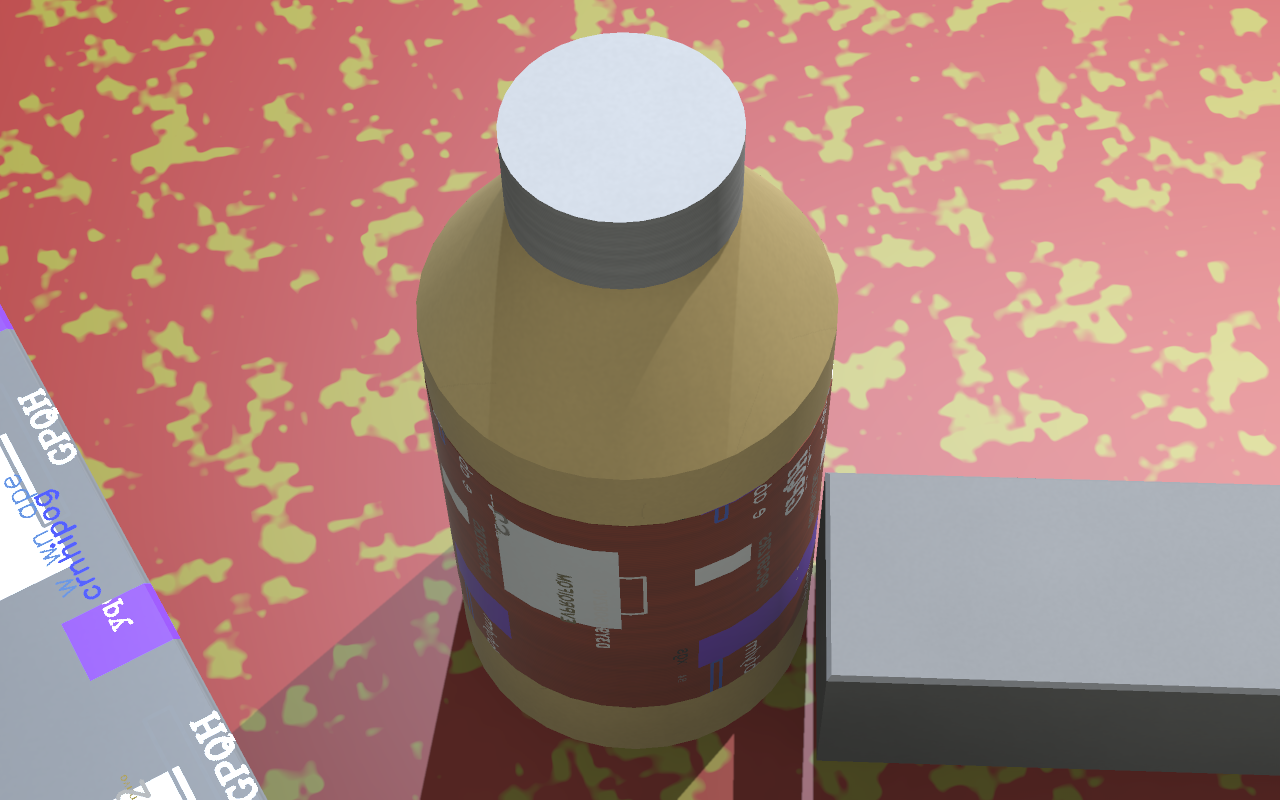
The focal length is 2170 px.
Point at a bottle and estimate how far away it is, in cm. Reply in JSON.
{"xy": [630, 398], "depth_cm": 27.1}
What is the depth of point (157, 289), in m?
0.393
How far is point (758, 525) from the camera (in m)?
0.296
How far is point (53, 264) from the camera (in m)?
0.397
